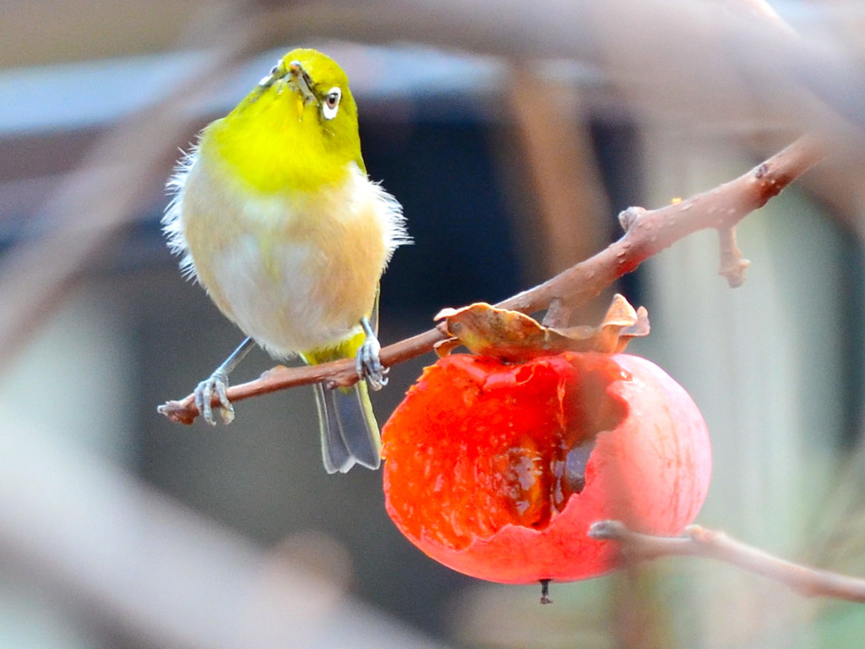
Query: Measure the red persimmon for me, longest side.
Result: Somewhere around 2.8in.
